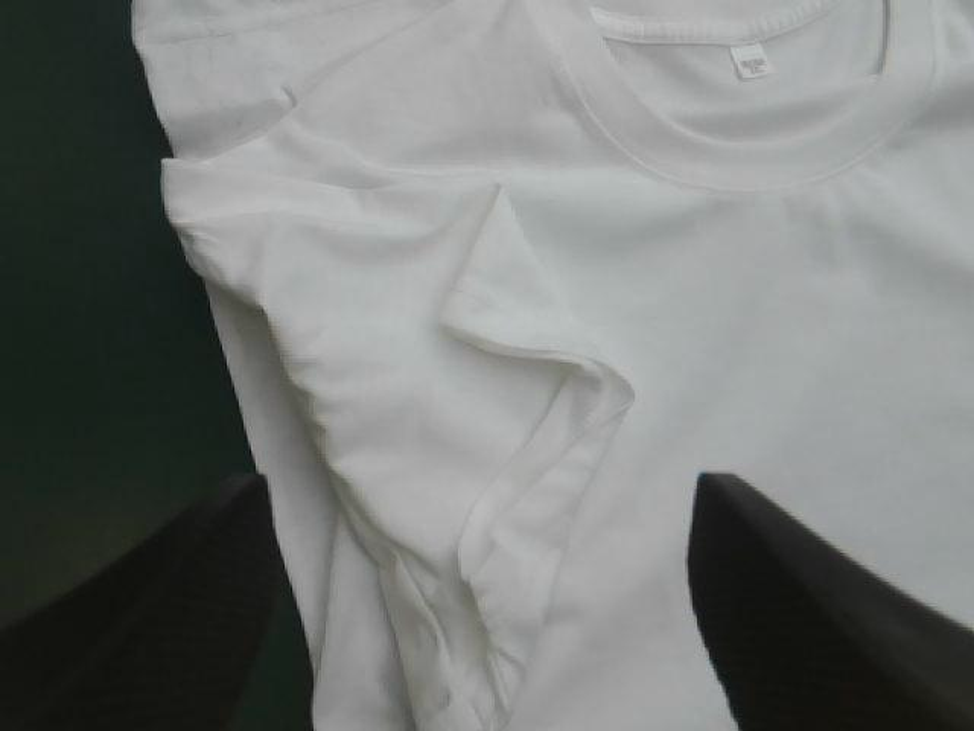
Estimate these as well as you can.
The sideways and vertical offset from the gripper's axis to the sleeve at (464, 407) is 0.01 m to the left and 0.06 m down.
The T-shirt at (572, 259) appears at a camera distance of 0.31 m.
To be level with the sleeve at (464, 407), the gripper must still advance 0.17 m.
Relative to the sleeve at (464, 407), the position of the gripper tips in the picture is lower.
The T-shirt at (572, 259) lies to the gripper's right.
